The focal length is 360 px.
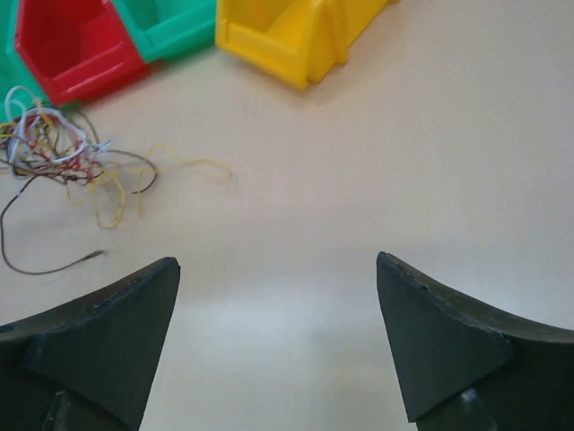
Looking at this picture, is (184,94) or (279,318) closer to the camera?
(279,318)

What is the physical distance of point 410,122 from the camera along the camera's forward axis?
0.29m

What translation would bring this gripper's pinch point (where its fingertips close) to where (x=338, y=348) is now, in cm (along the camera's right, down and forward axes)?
(4.0, 7.1, 9.5)

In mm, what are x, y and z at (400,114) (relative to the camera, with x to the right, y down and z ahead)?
(94, -87, 298)

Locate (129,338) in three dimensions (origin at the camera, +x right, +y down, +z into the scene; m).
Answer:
(-0.047, 0.036, 0.105)

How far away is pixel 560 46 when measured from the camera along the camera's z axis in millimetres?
278

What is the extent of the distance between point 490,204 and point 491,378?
0.708 feet

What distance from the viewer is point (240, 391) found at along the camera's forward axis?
9.98 inches

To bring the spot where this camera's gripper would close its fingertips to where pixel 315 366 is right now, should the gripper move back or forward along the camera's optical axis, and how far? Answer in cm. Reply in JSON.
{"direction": "forward", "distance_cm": 9.5}

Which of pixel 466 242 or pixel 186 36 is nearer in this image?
pixel 466 242

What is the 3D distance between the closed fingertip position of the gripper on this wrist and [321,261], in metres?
0.13

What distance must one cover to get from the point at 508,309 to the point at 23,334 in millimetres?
248

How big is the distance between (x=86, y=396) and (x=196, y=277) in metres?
0.22

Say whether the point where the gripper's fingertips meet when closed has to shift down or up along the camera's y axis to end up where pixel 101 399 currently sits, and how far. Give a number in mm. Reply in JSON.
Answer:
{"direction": "down", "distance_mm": 27}

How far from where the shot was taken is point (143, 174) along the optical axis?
14.23 inches

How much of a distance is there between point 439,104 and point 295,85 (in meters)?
0.12

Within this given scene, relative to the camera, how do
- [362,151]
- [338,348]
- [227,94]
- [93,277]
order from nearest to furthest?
[338,348] → [362,151] → [93,277] → [227,94]

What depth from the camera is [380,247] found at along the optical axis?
0.858 feet

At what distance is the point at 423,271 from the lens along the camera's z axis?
246 mm

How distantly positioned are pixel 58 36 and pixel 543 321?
0.58 metres

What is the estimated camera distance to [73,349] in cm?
7.8

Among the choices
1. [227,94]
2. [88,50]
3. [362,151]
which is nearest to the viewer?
[362,151]

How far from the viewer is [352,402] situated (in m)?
0.23

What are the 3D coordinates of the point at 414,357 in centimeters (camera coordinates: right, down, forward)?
(3.8, 4.2, 10.7)

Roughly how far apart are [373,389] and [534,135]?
216 mm

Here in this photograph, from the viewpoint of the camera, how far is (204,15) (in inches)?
14.38
